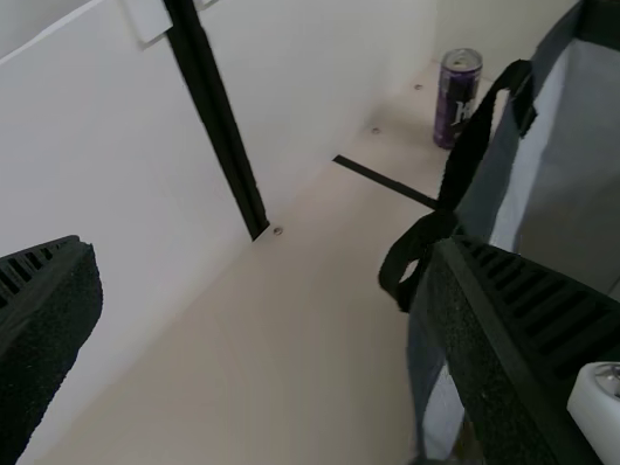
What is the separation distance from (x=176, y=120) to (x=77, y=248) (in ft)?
1.286

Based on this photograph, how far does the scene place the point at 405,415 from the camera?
0.529m

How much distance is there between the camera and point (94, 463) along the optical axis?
21.29 inches

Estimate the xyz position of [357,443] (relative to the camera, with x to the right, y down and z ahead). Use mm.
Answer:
(52, 234, 519)

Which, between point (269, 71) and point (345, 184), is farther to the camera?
point (345, 184)

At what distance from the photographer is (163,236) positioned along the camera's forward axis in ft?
1.747

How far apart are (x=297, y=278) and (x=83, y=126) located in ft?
1.144

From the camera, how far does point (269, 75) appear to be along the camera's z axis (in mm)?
543

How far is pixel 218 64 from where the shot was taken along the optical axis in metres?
0.474

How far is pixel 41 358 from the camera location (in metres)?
0.086

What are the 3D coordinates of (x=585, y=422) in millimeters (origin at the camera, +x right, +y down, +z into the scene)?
(38, 26, 65)

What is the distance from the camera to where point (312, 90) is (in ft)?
2.047

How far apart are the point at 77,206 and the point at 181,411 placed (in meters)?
0.287

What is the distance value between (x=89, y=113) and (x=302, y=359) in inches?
14.68

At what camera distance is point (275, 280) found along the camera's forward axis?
2.112ft

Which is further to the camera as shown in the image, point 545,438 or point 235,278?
point 235,278

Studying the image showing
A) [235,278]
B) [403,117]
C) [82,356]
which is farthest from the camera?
[403,117]
